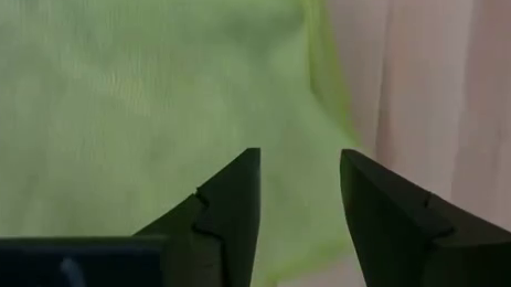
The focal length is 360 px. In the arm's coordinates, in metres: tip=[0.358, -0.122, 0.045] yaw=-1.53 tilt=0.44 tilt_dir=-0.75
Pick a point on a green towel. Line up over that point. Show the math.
Green towel: at (125, 49)
Going straight down, the gripper lands at: (266, 144)
Gap right in the image ≈ -0.053 m
Gap up in the image ≈ 0.037 m
Image right, in the arm's axes = (cos(yaw), sin(yaw)) = (cos(-1.53), sin(-1.53)) = (0.041, -0.999)
Image up, in the arm's axes = (-sin(yaw), cos(yaw)) = (0.999, 0.041)
Move = gap right × image right + gap up × image up = -0.053 × (0.041, -0.999) + 0.037 × (0.999, 0.041) = (0.035, 0.054) m
New position = tip + move = (0.358, -0.122) + (0.035, 0.054) = (0.393, -0.068) m
Length of the move = √(0.035² + 0.054²) = 0.064 m
Lined up to begin with (within 0.02 m)? 0.064 ≥ 0.02, so no
